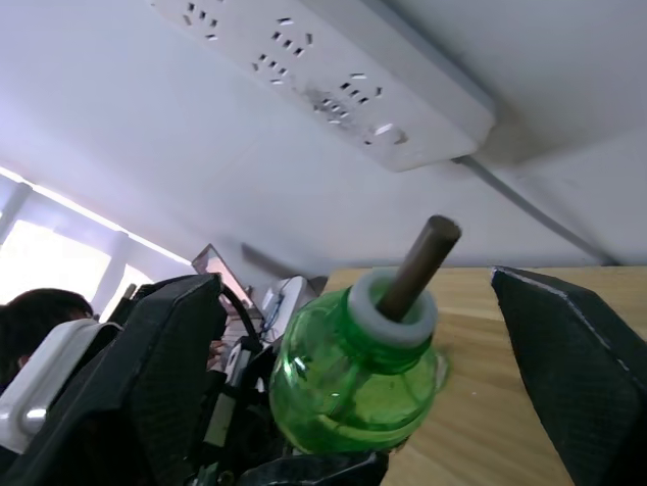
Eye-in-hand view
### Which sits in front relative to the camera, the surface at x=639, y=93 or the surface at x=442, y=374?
The surface at x=639, y=93 is closer to the camera.

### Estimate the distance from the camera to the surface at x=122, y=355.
6.4 cm from the camera.

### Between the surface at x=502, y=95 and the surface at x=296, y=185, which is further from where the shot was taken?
The more distant is the surface at x=296, y=185.

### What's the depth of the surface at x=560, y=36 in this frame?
Roughly 17.7 cm from the viewpoint.

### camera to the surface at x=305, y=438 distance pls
The camera is 10.6 cm from the surface at x=305, y=438.

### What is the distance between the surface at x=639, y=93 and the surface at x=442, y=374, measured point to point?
Best guess: 28.3 cm.

